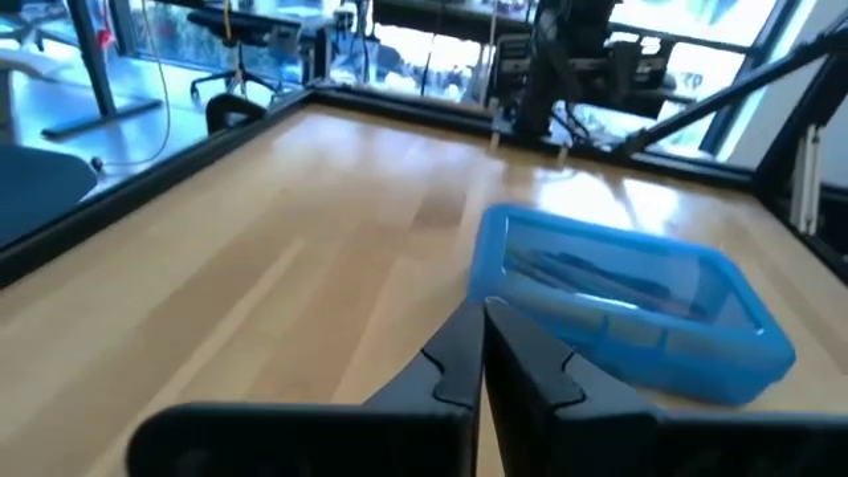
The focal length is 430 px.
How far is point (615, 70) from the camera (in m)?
0.45
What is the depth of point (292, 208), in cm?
42.6
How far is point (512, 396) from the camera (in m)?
0.08
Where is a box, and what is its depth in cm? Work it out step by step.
Location: (623, 318)
Edge pixels: (472, 268), (791, 345)
Size in pixels = √((791 - 472)² + (345 - 268)²) = 328 px
Real size ≈ 20.7 cm
Depth = focal length × real size / size in pixels = 430 × 20.7 / 328 = 27.1 cm
